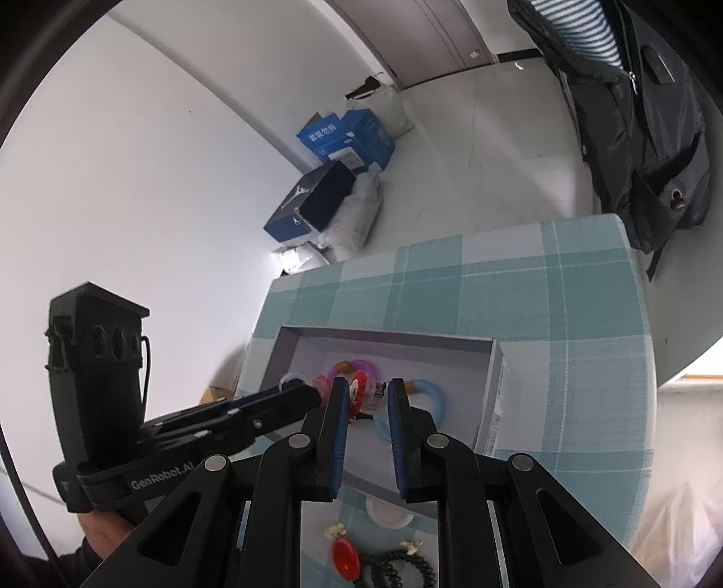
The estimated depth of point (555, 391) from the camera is 15 cm.
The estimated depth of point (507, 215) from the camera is 73 cm.
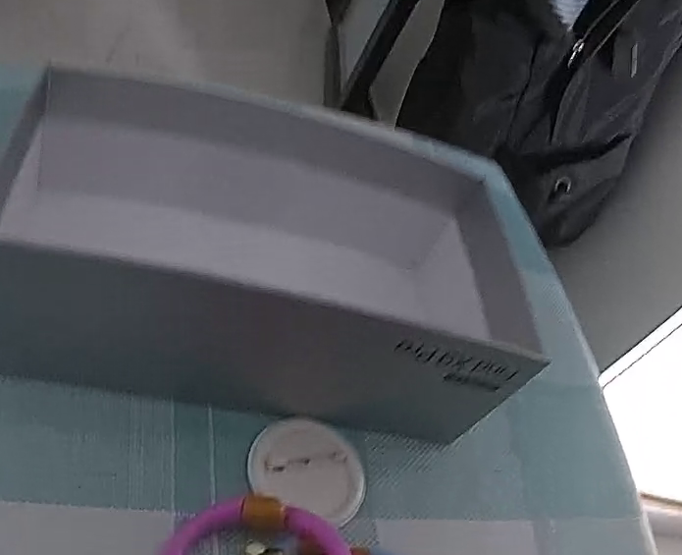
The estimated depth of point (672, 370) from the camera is 51 cm.
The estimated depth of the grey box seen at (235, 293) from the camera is 16 cm.
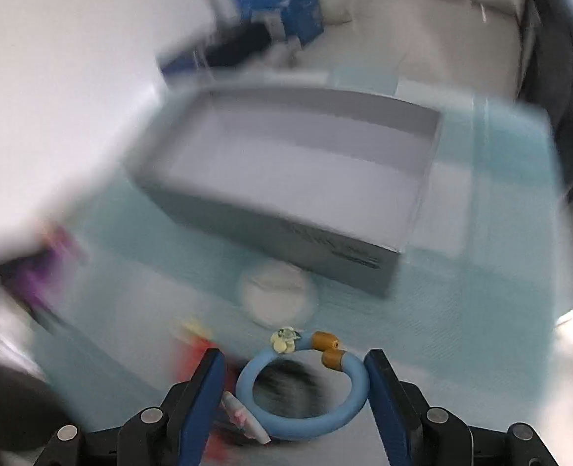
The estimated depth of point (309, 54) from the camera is 114 cm.
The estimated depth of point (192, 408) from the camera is 7 cm.
